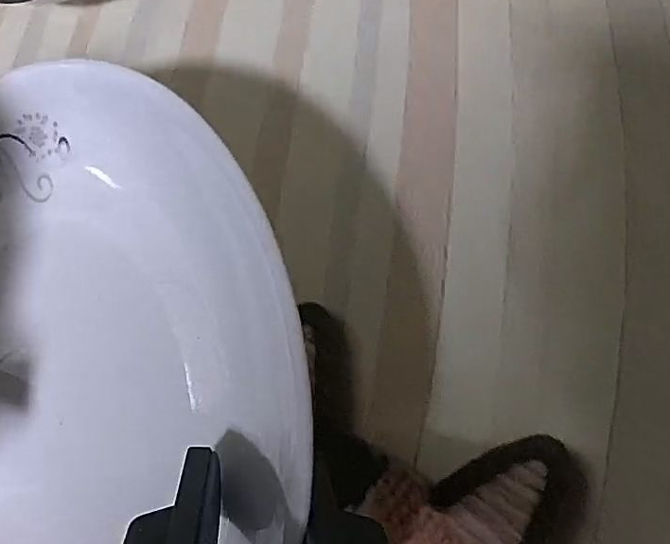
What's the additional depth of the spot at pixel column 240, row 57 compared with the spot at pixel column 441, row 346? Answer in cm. The spot at pixel column 240, row 57 sits 4.1 cm further back.
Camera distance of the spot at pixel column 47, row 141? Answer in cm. Depth: 15.0 cm.
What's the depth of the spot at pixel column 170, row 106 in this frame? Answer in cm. Roughly 11.7 cm.
